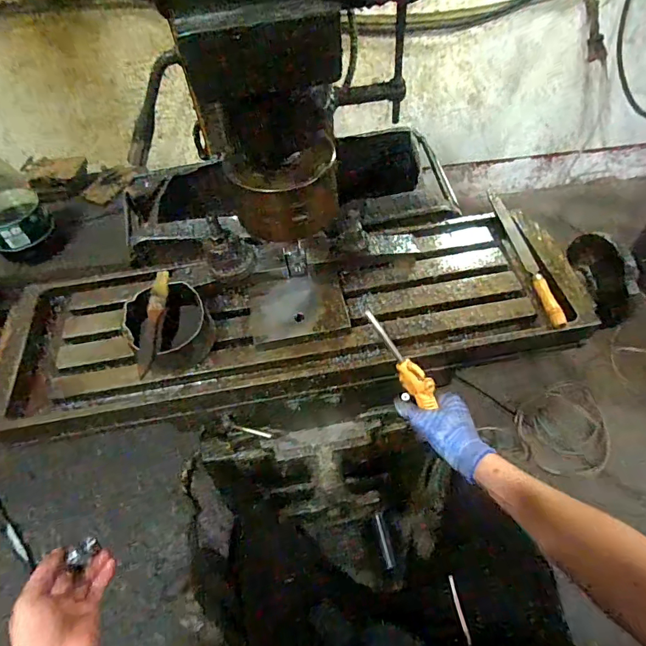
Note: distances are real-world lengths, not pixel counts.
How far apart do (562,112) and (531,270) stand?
1590 millimetres

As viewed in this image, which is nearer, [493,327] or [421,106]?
[493,327]

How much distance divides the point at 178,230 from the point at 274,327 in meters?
0.270

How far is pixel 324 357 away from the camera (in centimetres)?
55.6

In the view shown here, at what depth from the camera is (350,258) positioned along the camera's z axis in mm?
593

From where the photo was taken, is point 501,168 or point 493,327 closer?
point 493,327

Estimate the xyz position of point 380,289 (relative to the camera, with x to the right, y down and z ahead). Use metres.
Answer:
(0.083, -0.048, 0.618)

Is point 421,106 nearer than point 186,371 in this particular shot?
No

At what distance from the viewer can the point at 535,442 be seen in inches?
51.66

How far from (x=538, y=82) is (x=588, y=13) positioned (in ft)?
0.815

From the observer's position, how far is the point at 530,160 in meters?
1.978

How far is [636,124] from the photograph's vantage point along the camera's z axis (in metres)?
1.775

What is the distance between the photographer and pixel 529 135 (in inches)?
73.22

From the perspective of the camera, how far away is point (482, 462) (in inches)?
19.40

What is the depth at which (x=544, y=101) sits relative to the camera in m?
1.733

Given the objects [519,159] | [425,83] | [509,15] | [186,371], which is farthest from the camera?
[519,159]

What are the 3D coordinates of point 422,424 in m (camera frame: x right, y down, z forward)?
(0.124, 0.126, 0.530)

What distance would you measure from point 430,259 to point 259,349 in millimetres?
289

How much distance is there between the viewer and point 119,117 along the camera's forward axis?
4.719 ft

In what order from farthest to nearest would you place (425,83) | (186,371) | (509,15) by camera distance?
(425,83)
(509,15)
(186,371)

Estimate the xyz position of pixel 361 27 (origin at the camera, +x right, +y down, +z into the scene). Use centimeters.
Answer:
(13.1, -101.1, 145.3)

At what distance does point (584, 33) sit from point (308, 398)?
1.763 m

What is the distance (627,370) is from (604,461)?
409 millimetres
